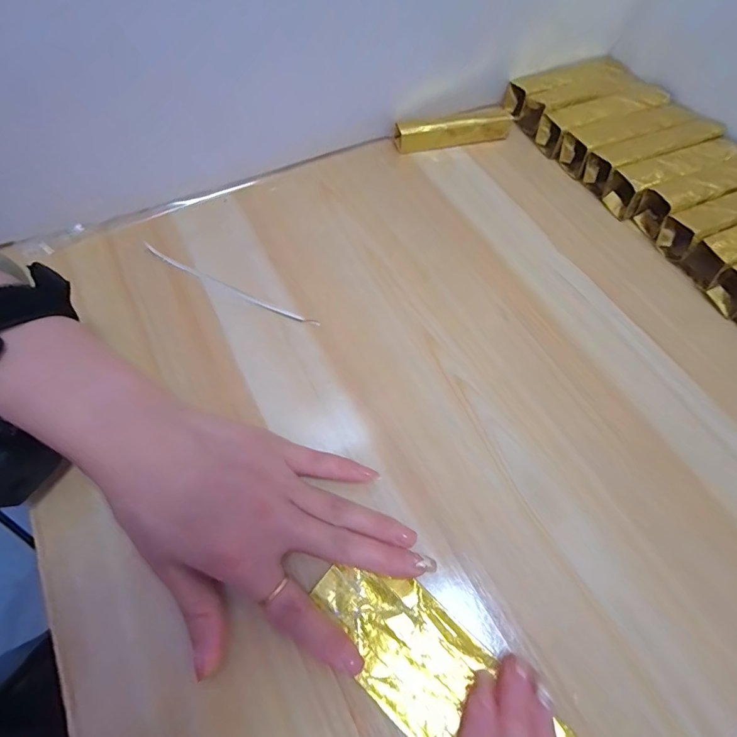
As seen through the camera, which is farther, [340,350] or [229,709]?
[340,350]

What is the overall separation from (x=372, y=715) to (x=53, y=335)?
229 mm

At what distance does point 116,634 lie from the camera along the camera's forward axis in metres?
0.190

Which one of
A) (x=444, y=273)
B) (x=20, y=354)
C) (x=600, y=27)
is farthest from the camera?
(x=600, y=27)

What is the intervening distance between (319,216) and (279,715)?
31.5 centimetres

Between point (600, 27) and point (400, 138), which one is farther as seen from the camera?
point (600, 27)

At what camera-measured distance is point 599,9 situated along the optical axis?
0.410 m

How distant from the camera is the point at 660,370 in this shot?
28.2cm

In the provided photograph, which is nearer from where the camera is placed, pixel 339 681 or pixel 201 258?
pixel 339 681

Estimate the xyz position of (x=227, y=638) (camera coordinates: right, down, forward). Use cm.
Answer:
(-6.6, 12.7, 18.9)

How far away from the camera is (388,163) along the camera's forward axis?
1.210 ft

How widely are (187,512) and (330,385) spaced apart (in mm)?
112

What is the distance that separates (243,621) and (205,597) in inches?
0.86

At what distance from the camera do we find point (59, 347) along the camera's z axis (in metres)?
0.186

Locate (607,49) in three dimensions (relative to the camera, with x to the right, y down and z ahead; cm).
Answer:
(25.1, -33.4, 42.3)

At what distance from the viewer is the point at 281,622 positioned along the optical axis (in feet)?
0.613

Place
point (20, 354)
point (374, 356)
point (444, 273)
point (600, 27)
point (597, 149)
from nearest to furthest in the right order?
point (20, 354), point (374, 356), point (444, 273), point (597, 149), point (600, 27)

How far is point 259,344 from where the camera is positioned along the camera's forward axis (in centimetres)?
27.2

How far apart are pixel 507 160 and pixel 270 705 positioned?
0.446 metres

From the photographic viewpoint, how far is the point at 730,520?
0.237 m

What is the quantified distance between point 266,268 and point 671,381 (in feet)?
0.974

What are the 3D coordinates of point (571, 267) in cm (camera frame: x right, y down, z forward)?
(16.1, -8.0, 32.1)

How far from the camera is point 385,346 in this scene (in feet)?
0.903
